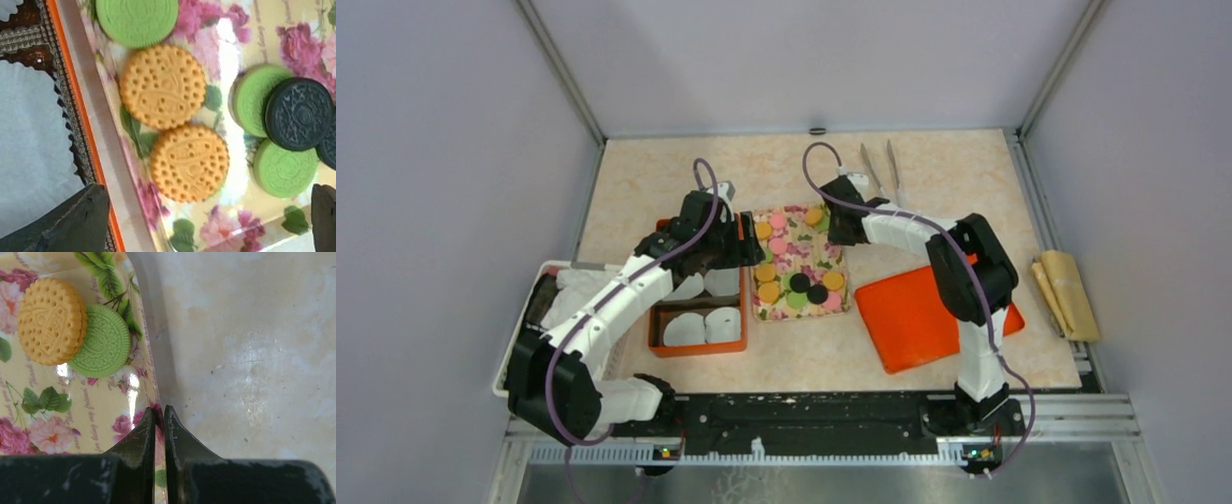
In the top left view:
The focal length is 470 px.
Q1. Would a 3.2 cm slot accommodate the cookies at column 162, row 85 widthwise?
[A] No
[B] Yes
A1. [A]

Q2. the depth at the cookies at column 162, row 85?
[A] 14 cm
[B] 26 cm
A2. [B]

